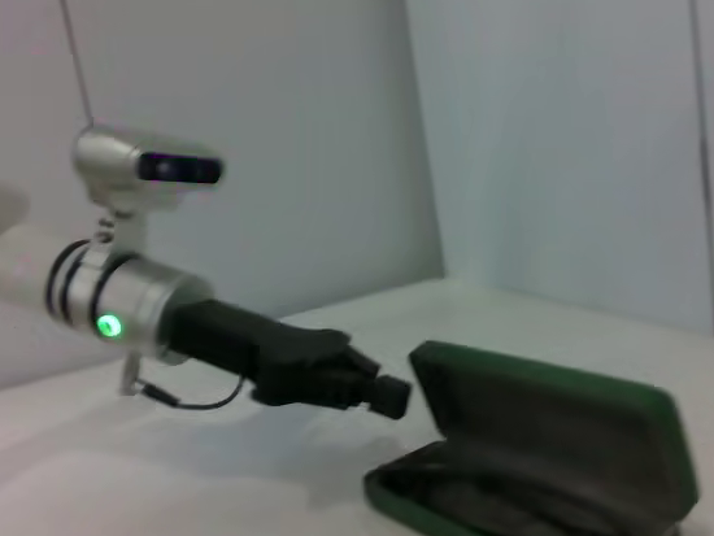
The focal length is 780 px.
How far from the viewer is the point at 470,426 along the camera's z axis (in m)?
0.433

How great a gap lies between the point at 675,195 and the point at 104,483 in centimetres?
46.8

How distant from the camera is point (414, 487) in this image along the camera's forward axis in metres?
0.418

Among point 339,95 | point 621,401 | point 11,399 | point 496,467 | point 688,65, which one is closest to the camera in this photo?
point 621,401

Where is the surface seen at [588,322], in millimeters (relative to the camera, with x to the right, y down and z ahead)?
(212, 50, 716)

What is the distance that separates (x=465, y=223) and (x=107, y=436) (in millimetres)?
464

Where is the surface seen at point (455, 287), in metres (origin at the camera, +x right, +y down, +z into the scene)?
(0.114, 0.023, 0.909)

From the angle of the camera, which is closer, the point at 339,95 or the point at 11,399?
the point at 11,399

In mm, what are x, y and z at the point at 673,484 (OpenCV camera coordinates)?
(135, 93, 335)

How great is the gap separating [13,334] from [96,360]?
0.079 meters

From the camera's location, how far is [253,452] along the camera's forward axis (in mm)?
529

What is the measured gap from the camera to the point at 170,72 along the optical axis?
771mm

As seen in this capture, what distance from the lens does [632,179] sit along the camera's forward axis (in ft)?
2.131

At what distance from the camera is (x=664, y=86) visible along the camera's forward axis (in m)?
0.599

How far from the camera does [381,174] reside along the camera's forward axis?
0.909m

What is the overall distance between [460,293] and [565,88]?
0.272 m

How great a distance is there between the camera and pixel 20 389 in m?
0.727

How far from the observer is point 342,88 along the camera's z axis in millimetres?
868

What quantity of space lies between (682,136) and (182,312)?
0.399 metres

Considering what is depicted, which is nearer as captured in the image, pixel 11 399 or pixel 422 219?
pixel 11 399

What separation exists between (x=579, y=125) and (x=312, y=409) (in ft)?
1.114

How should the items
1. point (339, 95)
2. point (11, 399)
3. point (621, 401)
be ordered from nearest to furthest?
point (621, 401) < point (11, 399) < point (339, 95)

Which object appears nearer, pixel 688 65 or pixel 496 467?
pixel 496 467
